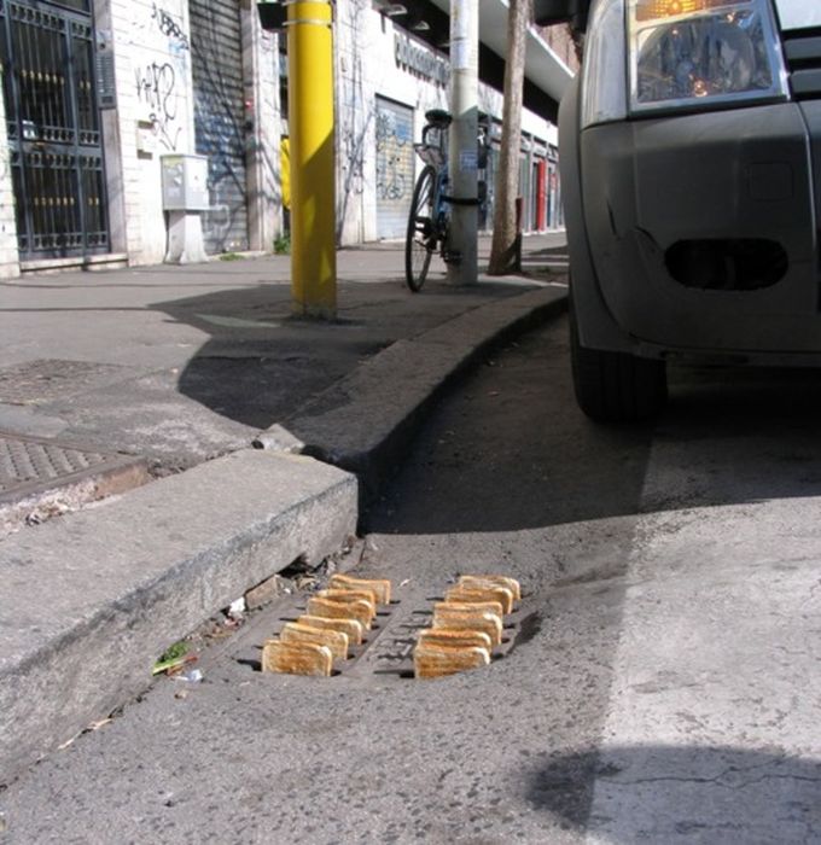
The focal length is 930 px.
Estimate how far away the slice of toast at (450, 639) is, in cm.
209.0
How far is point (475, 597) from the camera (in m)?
2.380
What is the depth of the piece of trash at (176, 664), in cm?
206.1
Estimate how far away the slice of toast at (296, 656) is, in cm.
206.8
